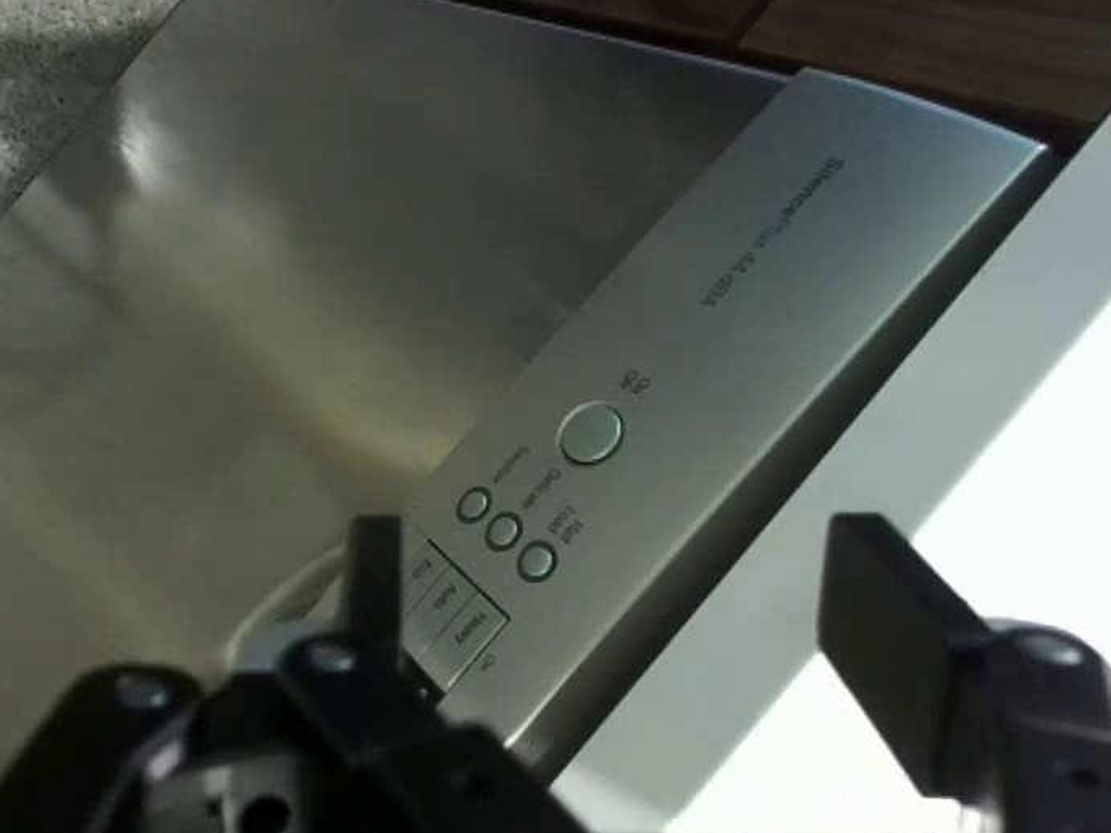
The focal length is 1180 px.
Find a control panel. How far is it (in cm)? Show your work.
Position in the image: (722, 323)
Edge pixels: (441, 690), (918, 108)
Apparent size = √((918 − 441)² + (690 − 108)²) = 752 px
Actual size ≈ 23.1 cm
Distance from the camera = focal length × actual size / apparent size = 1180 × 23.1 / 752 = 36.2 cm
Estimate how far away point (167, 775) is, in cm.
10.5
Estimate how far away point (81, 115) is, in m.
1.001
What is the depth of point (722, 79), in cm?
44.1
